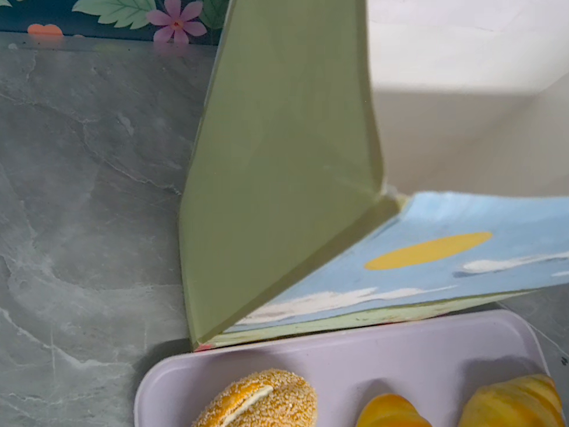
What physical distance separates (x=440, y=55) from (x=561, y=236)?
0.128 m

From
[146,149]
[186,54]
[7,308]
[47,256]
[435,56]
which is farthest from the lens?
[186,54]

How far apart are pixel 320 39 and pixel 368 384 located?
308 mm

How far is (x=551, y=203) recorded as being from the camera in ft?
0.283

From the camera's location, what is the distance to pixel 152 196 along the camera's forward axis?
0.337 m

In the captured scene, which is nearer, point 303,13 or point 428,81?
point 303,13

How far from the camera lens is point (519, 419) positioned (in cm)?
32.8

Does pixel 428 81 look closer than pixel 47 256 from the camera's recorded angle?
Yes

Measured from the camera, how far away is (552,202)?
0.085 metres

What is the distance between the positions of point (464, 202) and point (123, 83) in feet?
1.205

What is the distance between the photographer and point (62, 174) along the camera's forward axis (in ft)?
1.033

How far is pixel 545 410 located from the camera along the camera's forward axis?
1.122 feet

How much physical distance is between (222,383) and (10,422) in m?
0.152

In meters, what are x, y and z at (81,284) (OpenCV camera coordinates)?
(-0.162, 0.052, 0.288)

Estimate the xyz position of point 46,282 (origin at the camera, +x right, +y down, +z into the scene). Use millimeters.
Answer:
(-186, 50, 279)

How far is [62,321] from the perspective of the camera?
272mm

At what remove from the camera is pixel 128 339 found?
28.5 centimetres

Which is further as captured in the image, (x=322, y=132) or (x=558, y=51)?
(x=558, y=51)

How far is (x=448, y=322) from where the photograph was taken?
0.393 m

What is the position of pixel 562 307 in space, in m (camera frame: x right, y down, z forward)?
(0.290, 0.096, 0.456)

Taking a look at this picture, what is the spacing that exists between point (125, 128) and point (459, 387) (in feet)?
1.241

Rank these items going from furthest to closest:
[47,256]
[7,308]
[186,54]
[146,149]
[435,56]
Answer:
[186,54], [146,149], [47,256], [7,308], [435,56]

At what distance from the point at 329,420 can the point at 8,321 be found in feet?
0.856
